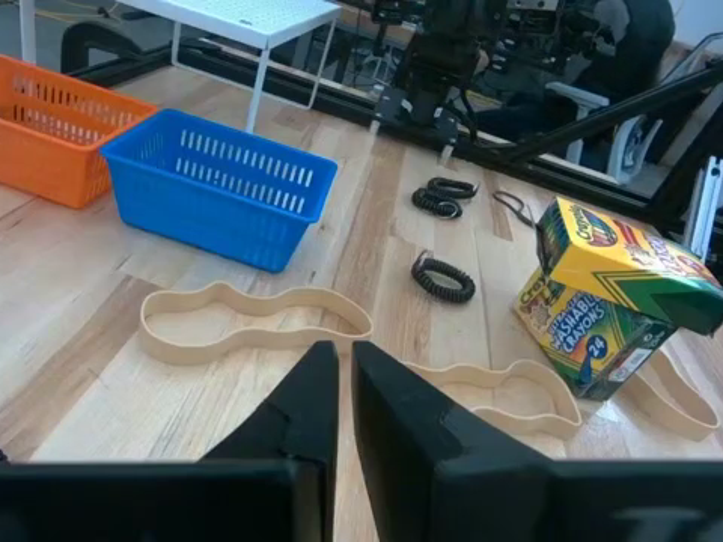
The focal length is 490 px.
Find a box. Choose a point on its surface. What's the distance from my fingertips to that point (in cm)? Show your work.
Where the fingertips would meet: at (349, 360), depth ≈ 11.0 cm
Box: at (621, 288), depth ≈ 29.0 cm
Ahead = object depth − fingertip depth = 29.0 − 11.0 = 18.0 cm
Right of the fingertips ≈ 18.0 cm
Down from the fingertips ≈ -1.1 cm
Distance = √(ahead² + right² + down²) = √(18.0² + 18.0² + (-1.1)²) = 25.5 cm
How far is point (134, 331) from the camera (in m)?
0.283
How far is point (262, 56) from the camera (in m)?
0.385
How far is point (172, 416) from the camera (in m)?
0.246
